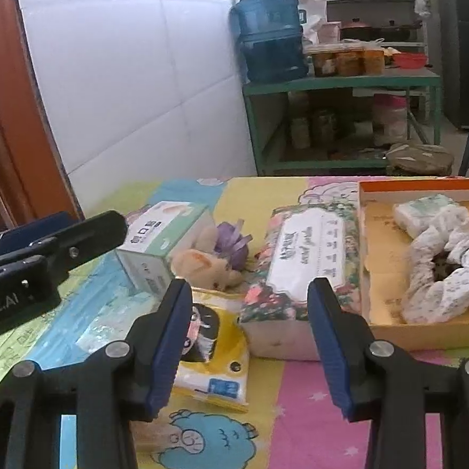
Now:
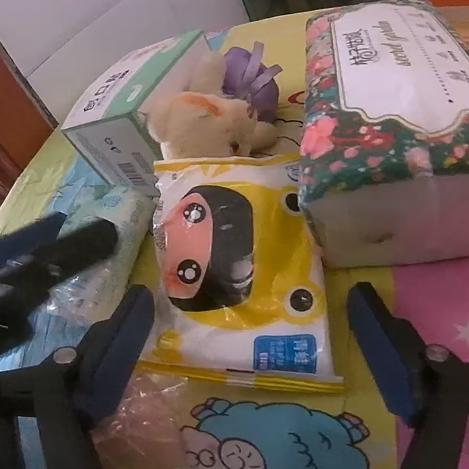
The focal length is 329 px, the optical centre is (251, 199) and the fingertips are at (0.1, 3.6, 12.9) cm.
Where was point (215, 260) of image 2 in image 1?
[198, 339]
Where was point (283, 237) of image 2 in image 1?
[233, 335]
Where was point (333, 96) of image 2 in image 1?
[264, 275]
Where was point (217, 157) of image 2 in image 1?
[206, 289]
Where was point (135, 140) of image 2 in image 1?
[161, 270]
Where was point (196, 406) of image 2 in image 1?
[173, 412]
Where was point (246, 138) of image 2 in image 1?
[223, 281]
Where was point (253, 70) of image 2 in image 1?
[235, 238]
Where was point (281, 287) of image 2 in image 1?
[227, 358]
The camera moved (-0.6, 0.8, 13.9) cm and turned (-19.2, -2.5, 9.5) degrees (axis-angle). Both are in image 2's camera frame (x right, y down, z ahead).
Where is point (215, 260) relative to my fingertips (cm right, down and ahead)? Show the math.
Match in image 1: (198, 339)
Lens distortion: too large to triangulate
Depth ≈ 11.5 cm
Right of the camera = (x − centre x) × depth / focal length = (215 − 251) × 11.5 / 329 = -1.3 cm
Down from the camera = (y − centre y) × depth / focal length = (260 − 199) × 11.5 / 329 = 2.1 cm
From the fingertips = (right, down, depth) − fingertips = (-1.3, 2.1, 11.5) − (0.1, 3.6, 12.9) = (-1.4, -1.5, -1.4) cm
Would the fingertips close on that exact spot? maybe
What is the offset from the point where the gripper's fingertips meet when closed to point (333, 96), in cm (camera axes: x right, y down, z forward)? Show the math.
Match in image 1: (264, 275)
Lens distortion: too large to triangulate
Depth ≈ 11.3 cm
Right of the camera ≈ 3.0 cm
Down from the camera ≈ -3.7 cm
From the fingertips = (right, down, depth) − fingertips = (3.0, -3.7, 11.3) − (0.1, 3.6, 12.9) = (2.9, -7.3, -1.6) cm
Would the fingertips close on that exact spot? no
